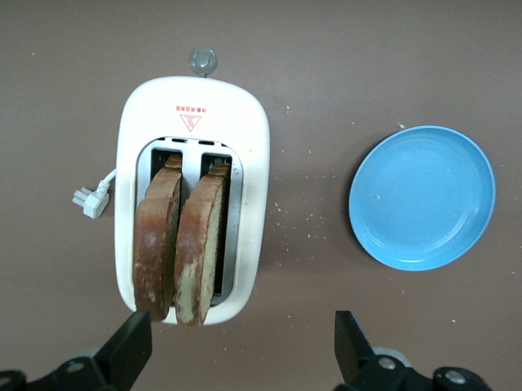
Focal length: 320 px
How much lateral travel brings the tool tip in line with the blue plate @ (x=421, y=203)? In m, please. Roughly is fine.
0.23 metres right or so.
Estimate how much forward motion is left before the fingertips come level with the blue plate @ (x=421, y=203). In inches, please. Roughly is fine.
Approximately 11 inches.
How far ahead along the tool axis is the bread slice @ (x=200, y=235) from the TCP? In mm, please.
Around 40 millimetres forward.
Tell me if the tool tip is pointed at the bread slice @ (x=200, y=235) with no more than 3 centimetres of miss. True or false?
False
